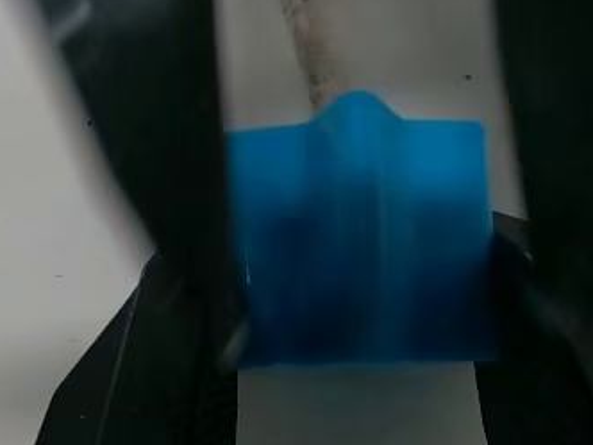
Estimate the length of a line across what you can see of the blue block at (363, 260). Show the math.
Physical size ≈ 3.0 cm
Opposite edges: (356, 92), (368, 365)
Size in the image = √((368 - 356)² + (365 - 92)²) = 273 px
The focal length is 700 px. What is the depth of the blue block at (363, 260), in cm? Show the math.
Depth = focal length × physical size / size in the image = 700 × 3.0 / 273 = 7.7 cm
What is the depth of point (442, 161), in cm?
8.0
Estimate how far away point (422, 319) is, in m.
0.08
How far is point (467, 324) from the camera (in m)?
0.08
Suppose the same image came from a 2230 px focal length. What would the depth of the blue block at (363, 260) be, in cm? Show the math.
Depth = focal length × physical size / size in the image = 2230 × 3.0 / 273 = 24.5 cm
